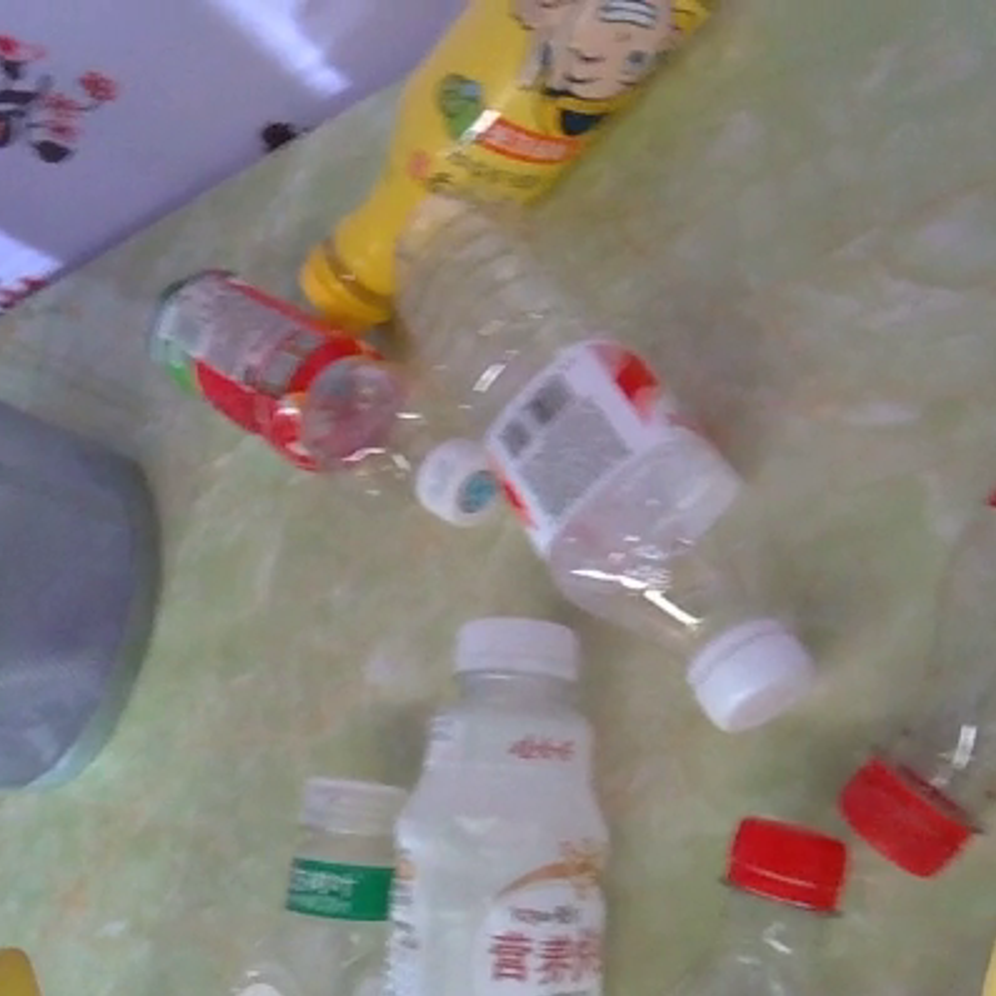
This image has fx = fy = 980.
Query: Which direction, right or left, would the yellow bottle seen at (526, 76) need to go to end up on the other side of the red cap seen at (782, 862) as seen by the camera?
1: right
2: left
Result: 1
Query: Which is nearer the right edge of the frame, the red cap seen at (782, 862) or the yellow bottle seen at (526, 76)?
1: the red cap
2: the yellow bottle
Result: 1
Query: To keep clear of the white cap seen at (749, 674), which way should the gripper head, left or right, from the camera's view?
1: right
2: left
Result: 2
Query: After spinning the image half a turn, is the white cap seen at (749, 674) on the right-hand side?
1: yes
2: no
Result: 2
